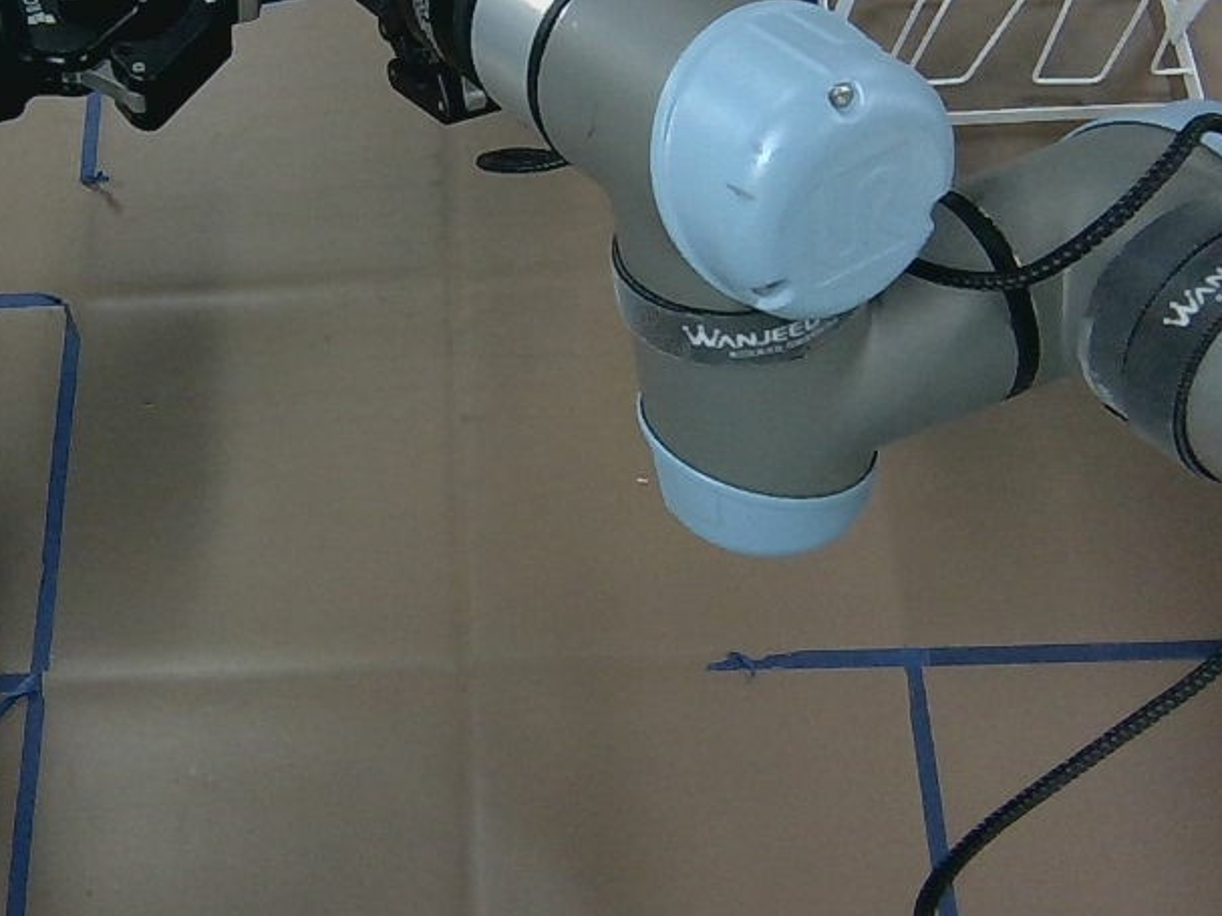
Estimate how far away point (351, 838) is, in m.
0.752
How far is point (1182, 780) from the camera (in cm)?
74.3
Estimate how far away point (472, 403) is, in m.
0.852
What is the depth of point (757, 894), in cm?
73.2
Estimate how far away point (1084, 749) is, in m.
0.758
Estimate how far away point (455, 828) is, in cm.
75.4
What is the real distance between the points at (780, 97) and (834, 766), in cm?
51.8
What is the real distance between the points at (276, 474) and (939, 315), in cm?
47.9
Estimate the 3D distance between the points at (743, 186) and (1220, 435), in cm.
15.7
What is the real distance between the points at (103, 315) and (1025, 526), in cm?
56.7
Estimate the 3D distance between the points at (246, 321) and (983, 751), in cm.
48.8
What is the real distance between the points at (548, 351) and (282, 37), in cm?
29.6
